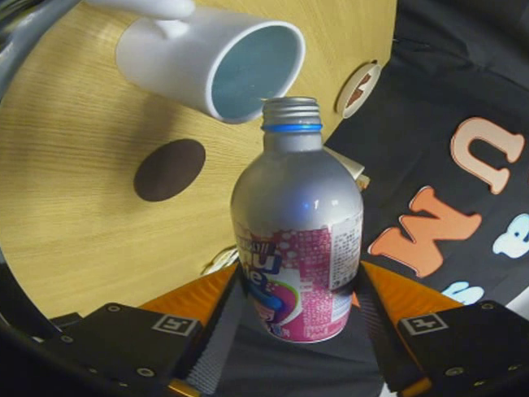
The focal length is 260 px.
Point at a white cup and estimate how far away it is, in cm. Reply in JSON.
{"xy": [210, 62], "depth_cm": 11.4}
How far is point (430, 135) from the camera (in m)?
0.761
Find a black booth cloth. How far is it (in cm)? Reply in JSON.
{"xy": [499, 73], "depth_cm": 70.7}
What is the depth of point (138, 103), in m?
0.177
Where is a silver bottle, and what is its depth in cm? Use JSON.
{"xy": [296, 211], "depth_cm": 10.6}
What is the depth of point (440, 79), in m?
0.773
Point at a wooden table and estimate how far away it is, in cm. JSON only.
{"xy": [92, 228], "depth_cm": 19.1}
